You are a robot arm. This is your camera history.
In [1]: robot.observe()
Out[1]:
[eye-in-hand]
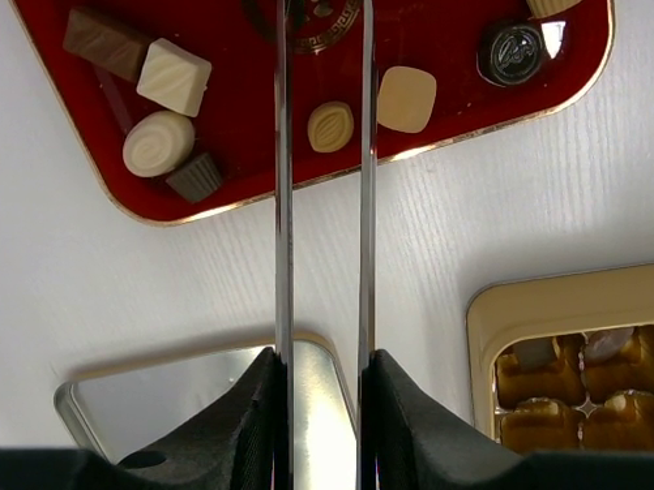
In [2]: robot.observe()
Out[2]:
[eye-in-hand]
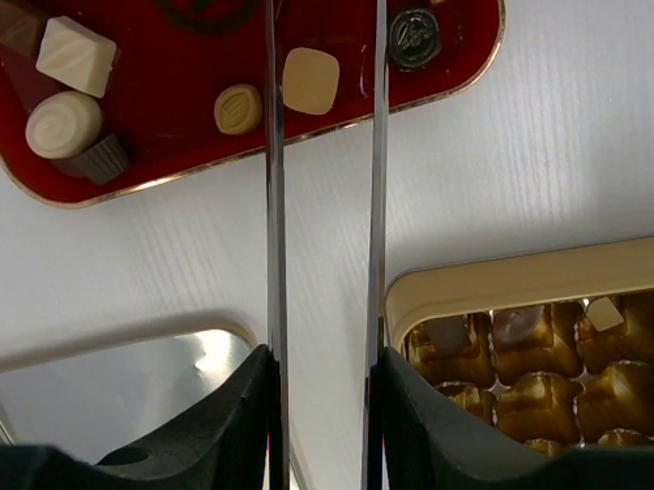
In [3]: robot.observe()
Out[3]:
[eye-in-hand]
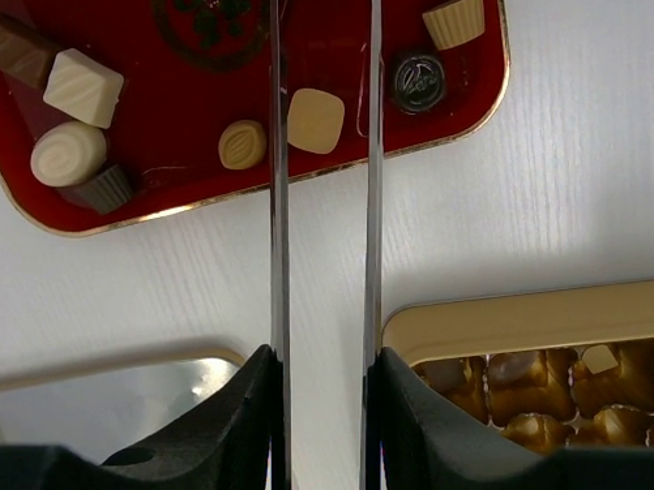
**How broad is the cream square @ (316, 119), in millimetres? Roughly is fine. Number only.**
25

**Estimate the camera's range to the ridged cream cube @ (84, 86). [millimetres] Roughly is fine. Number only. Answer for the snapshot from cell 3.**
226

